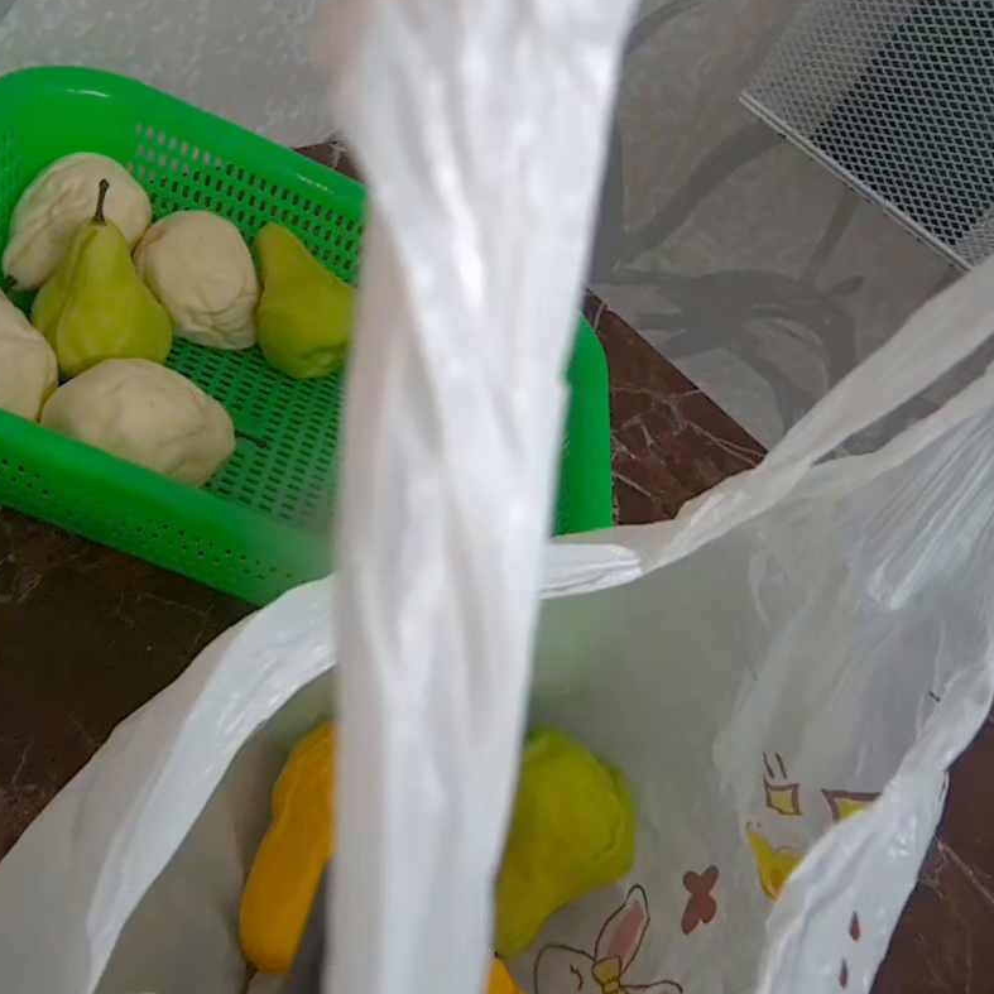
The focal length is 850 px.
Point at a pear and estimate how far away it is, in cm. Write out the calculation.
Pixel: (307, 305)
Opposite edges: (303, 245), (305, 377)
Size in the image = √((305 − 303)² + (377 − 245)²) = 132 px
True size ≈ 7.5 cm
Depth = focal length × true size ÷ size in the image = 850 × 7.5 ÷ 132 = 48.3 cm
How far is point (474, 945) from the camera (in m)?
0.07
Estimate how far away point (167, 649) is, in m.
0.40
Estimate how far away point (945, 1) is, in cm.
51.6
